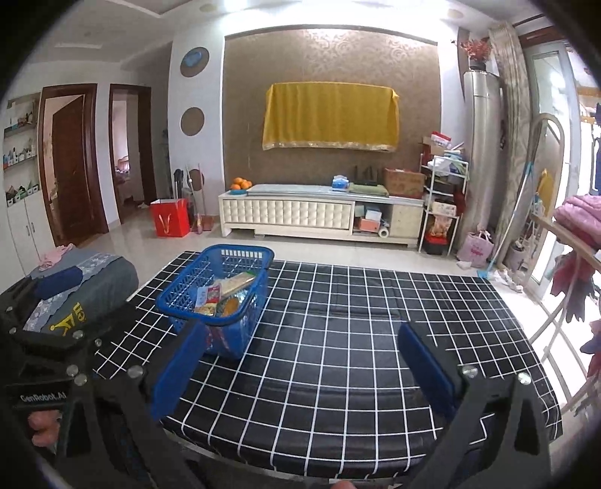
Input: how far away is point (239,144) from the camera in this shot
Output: 2.02 m
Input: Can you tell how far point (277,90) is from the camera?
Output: 1.65 m
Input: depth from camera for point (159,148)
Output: 2.84 m
